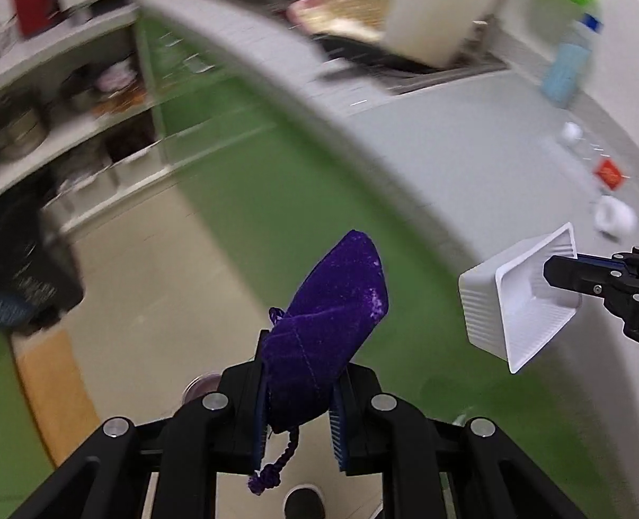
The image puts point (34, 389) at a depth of 74 cm.
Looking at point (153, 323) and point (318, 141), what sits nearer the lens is point (318, 141).
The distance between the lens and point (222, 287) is 107 cm.
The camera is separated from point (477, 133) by 32 cm.
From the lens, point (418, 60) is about 39 cm away.
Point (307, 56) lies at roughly 34 cm from the camera.
